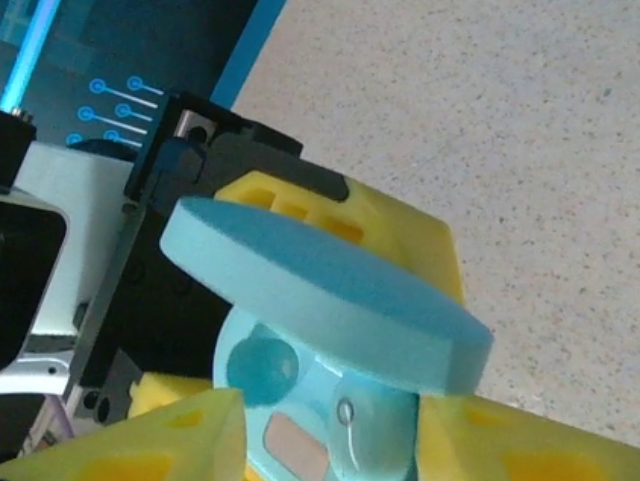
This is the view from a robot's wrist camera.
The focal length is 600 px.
<question>If I want the fingers aimed exactly at the point located at column 320, row 290, how do I shift them without going forward?</question>
<answer>Left by 2 millimeters, up by 27 millimeters.</answer>
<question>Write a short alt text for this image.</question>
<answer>A light blue plastic object between yellow gripper fingers, with robot hardware and a speckled surface behind it.</answer>
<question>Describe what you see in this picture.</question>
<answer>A light blue plastic object with a broad, flat part and rounded hollows sits between yellow gripper fingers. Behind it are more yellow parts and black and silver robot hardware. The surface to the right is pale and speckled, and a dark area with bright blue line graphics is at the top left.</answer>
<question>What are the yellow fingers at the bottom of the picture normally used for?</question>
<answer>Gripping and holding objects</answer>
